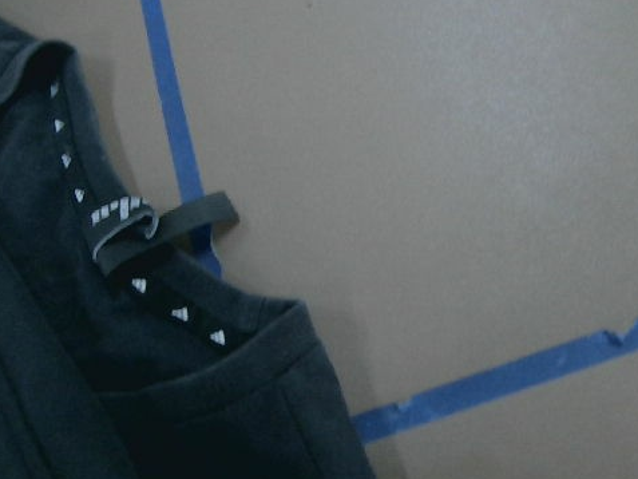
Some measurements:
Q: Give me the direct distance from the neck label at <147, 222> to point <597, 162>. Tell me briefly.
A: Estimated: 6.8 inches.
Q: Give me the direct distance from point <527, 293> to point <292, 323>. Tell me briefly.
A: Estimated: 3.2 inches.
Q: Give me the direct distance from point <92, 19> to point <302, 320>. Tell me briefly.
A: Estimated: 7.9 inches.
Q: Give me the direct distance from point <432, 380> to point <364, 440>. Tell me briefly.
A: Estimated: 1.2 inches.
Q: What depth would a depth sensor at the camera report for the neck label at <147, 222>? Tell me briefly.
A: 9.7 inches from the camera.
